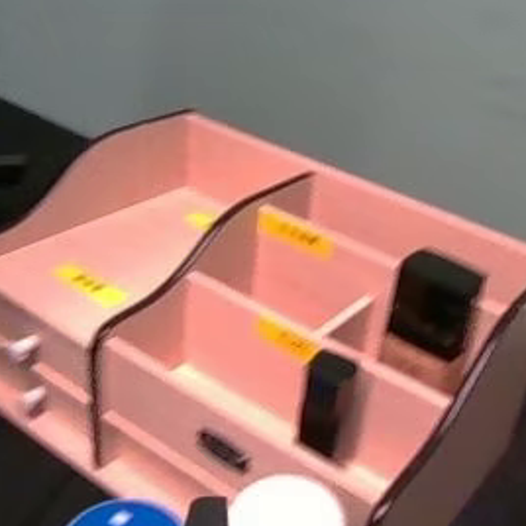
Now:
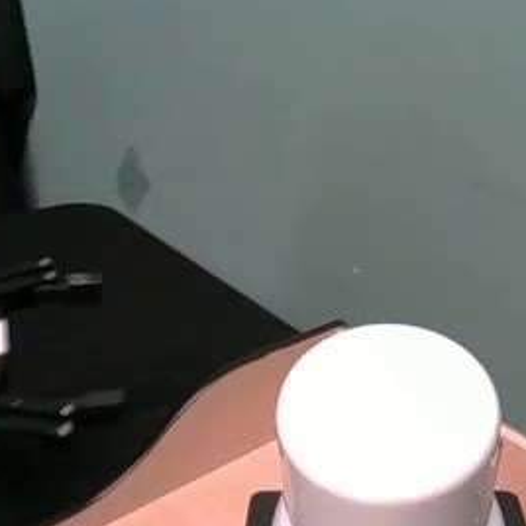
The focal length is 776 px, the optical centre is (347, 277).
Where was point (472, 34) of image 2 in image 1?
out of view
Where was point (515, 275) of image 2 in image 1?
[324, 91]
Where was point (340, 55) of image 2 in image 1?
out of view
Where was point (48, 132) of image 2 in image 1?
out of view
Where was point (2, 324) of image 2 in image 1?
out of view
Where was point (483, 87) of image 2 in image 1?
out of view
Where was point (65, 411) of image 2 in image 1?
out of view
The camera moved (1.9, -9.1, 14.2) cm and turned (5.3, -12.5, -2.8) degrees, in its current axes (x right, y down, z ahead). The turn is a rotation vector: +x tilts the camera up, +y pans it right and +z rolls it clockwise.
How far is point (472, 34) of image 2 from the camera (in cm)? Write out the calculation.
Same point in image 1: out of view, so can't triangulate
Depth: about 47.0 cm
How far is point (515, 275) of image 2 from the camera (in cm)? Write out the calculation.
Same point in image 1: (324, 91)
Lens distortion: small
Without the rotation = (324, 91) rotated by (-5.3, 12.5, 2.8) degrees = (501, 166)
Shift in y = 166 - 275 = -109 px
Pixels from centre = 166 - 277 = -111 px
Depth = (focal length * move down - pixels from centre * move ahead) / shift = (776 * (-9.1) - (-111) * 14.2) / (-109) = (-7061.6 - (-1576.2)) / (-109) = -5485.4 / (-109) = 50.3 cm
